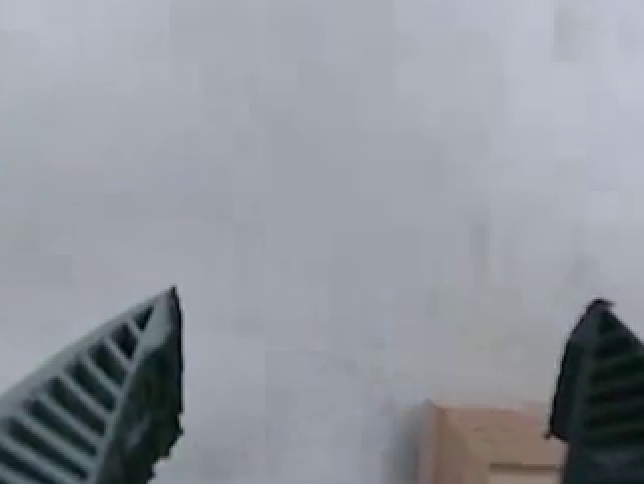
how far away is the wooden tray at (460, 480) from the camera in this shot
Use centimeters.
About 18.1 cm.
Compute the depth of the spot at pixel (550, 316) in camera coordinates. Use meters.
0.185 m or so.
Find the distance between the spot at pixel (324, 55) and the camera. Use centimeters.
17.8 cm from the camera.
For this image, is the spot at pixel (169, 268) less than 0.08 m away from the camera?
No.
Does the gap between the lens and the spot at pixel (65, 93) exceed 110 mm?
Yes.
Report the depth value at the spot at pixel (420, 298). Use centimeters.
That's 18.0 cm.
